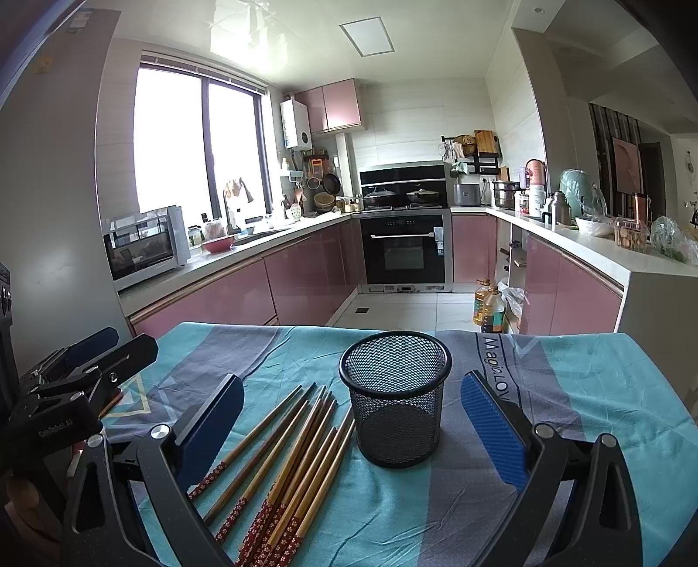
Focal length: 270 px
In this picture, how far from the camera is the spot at pixel x=306, y=320 in feet? Digits only. 5.5
Next: the spot at pixel x=335, y=425 or the spot at pixel x=434, y=482, which is closer to the camera? spot at pixel x=434, y=482
Give the depth of the spot at pixel x=345, y=268 relative to the camera. Measure in feet. Digits only. 7.8
Distance from camera: which is greater, the spot at pixel x=313, y=99 or the spot at pixel x=258, y=424? spot at pixel x=313, y=99
The spot at pixel x=372, y=229 is how far from the camera in feet? Digits only. 8.0
Could you work out the distance between the spot at pixel x=372, y=229 and the spot at pixel x=306, y=320 in feet? Digits only. 3.9
Compute the norm of the vector from the spot at pixel x=313, y=99 to the spot at pixel x=258, y=424. Measure in feet. Digits only. 10.1
